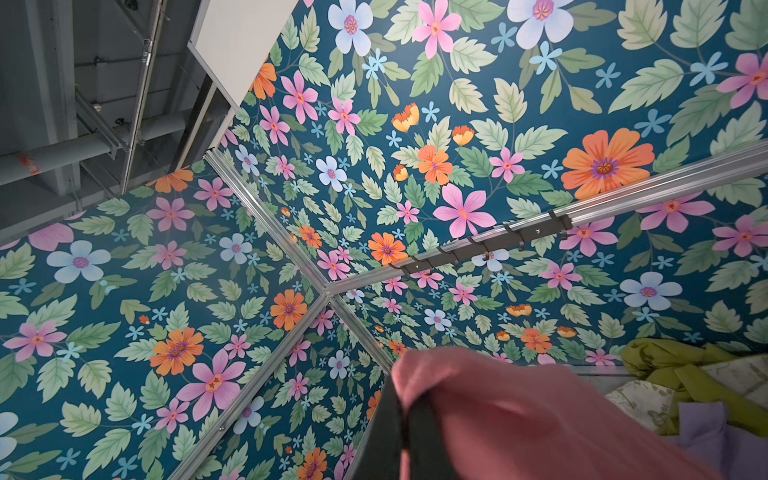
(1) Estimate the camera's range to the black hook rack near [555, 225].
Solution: Around 47.5 centimetres.
